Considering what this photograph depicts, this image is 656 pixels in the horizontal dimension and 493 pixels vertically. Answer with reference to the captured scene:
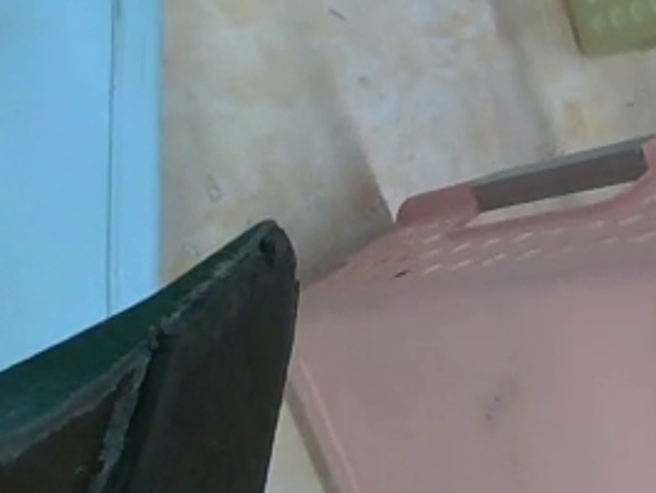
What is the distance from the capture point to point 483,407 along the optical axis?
0.289m

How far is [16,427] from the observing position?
8.3 cm

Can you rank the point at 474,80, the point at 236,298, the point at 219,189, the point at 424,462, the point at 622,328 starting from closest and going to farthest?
the point at 236,298, the point at 622,328, the point at 424,462, the point at 219,189, the point at 474,80

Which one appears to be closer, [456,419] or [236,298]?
[236,298]

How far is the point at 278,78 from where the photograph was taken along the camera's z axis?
1.334ft

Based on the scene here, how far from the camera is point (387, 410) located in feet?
1.080

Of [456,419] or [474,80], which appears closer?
[456,419]

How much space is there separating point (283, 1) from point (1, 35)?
0.472 ft

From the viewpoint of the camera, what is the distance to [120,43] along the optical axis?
30.2cm

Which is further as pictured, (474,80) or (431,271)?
(474,80)

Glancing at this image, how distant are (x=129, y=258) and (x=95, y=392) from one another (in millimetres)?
217

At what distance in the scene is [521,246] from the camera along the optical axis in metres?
0.291

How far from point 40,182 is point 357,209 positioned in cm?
15.5

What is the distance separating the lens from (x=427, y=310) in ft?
0.968

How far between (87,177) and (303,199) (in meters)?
0.126

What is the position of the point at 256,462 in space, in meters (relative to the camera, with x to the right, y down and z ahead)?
(-0.009, 0.028, 0.136)

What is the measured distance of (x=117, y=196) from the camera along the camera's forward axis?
0.303 m

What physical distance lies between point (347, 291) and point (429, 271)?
0.133 feet

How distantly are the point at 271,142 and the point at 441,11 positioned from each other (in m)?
0.100

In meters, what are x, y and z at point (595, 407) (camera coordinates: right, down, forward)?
(0.070, 0.043, 0.253)

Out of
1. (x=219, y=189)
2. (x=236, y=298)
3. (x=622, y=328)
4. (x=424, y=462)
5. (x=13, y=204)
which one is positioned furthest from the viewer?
(x=219, y=189)

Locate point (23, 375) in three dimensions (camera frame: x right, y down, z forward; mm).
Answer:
(-28, 12, 99)

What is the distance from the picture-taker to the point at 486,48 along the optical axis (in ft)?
1.435
